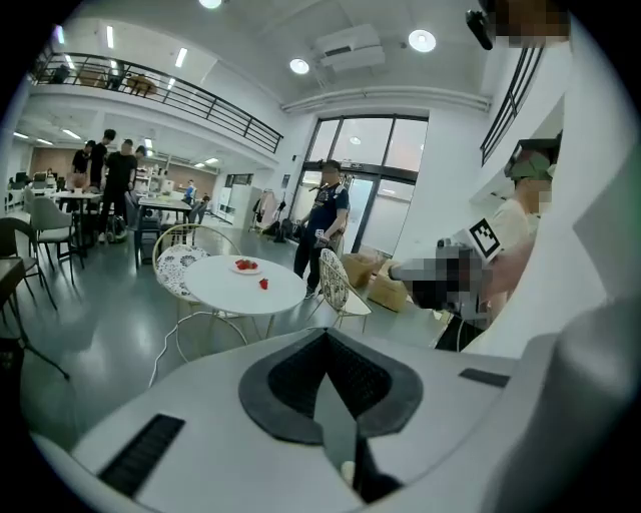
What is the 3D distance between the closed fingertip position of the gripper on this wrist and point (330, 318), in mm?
1727

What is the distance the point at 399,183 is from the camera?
3.289 metres

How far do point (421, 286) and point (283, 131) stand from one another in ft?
20.986

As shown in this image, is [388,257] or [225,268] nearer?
[225,268]

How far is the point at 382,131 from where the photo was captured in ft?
10.885

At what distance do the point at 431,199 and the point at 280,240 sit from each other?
13.330 ft

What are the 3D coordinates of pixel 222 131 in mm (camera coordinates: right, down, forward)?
(-2736, -3388, 3018)

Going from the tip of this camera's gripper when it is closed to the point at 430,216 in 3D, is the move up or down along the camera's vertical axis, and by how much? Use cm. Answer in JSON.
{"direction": "up", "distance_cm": 85.4}

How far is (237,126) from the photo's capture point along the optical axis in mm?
3309

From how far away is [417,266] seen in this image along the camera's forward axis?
205 millimetres

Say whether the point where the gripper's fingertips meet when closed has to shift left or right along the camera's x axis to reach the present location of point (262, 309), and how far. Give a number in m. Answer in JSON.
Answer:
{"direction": "left", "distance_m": 0.196}

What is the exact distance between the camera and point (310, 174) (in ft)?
14.670

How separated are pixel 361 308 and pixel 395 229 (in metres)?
2.982

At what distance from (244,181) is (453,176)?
20.997 feet

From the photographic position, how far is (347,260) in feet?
9.624

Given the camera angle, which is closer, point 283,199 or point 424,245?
point 424,245

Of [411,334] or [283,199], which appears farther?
[283,199]

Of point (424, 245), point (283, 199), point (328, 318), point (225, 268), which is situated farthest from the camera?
point (283, 199)

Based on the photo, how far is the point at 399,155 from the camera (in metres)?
3.178

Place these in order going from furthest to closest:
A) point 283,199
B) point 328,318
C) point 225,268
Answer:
point 283,199 > point 328,318 > point 225,268

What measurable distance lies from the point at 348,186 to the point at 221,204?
470.0 cm

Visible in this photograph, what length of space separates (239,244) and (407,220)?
3.880 metres

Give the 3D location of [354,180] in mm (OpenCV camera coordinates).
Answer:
(868, -2043, 3886)

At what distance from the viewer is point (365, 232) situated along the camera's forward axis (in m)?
3.826

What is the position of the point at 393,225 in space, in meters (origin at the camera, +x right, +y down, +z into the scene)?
(1.708, -0.702, 3.441)

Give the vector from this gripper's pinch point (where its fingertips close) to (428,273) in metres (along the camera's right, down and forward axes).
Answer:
(0.149, -0.026, 0.088)

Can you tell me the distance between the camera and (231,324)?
1.100 metres
